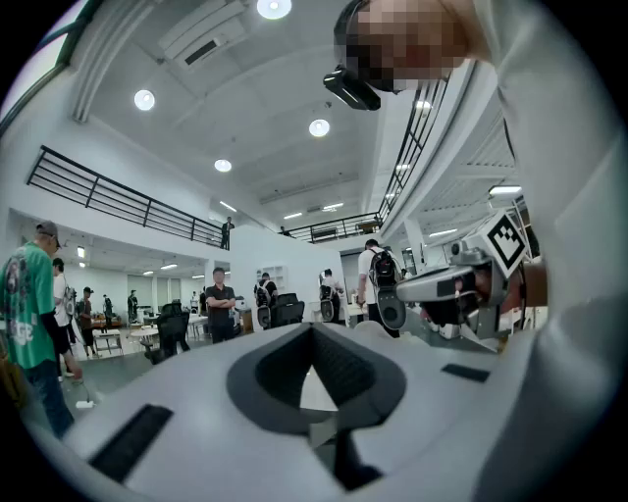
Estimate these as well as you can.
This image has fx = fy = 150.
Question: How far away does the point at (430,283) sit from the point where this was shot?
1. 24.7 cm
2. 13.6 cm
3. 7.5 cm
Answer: 2

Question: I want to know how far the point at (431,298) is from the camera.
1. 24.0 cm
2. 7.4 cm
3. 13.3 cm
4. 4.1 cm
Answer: 3

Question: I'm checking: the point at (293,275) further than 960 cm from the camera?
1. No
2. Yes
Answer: 1

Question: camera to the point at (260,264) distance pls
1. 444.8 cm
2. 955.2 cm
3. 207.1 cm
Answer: 1

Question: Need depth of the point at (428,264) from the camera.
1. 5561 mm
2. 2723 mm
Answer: 2

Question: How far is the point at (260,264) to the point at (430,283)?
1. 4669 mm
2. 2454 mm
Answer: 1

